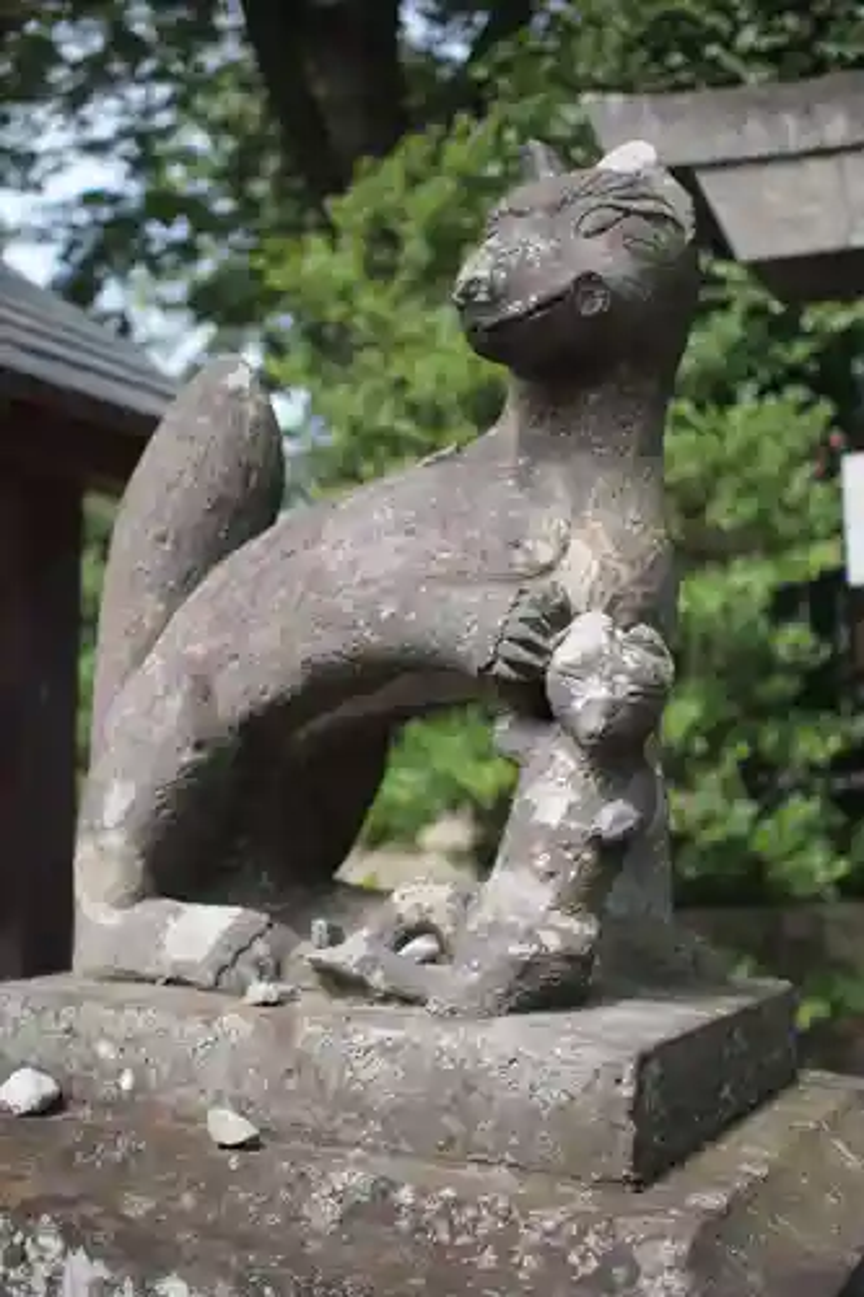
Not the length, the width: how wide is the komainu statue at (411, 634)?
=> About 1.6 feet.
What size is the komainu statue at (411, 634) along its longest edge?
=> About 2.5 feet.
